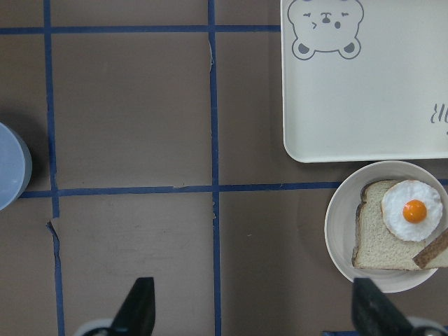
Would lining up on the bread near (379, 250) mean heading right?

yep

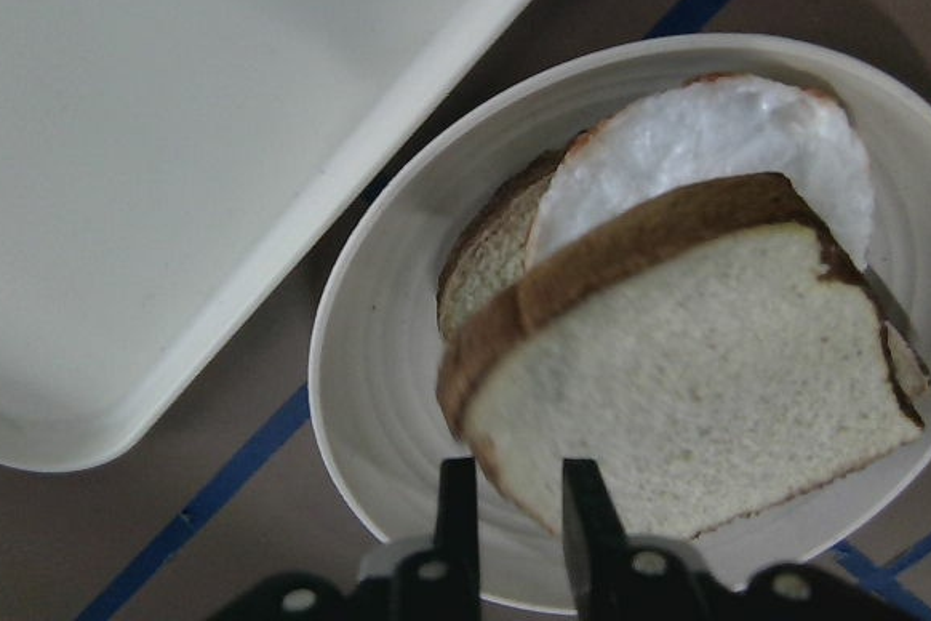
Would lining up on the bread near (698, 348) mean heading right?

yep

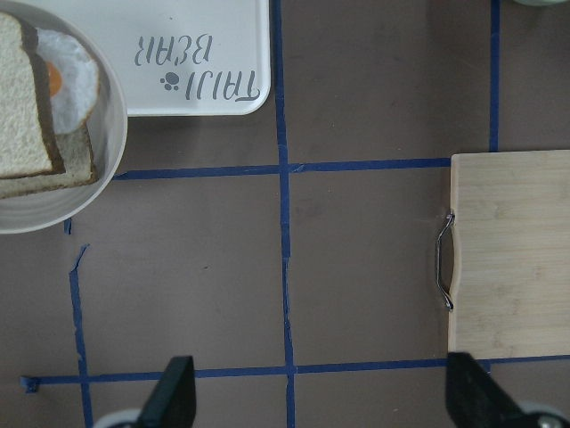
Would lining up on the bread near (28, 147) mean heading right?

nope

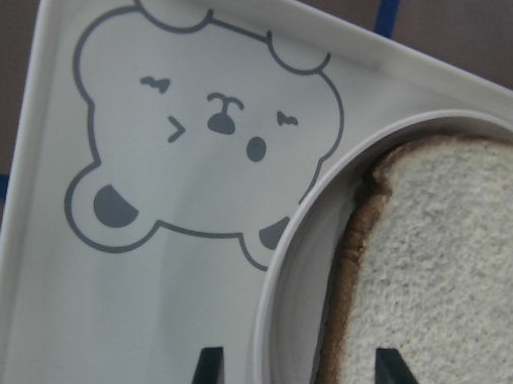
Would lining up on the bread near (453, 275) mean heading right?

yep

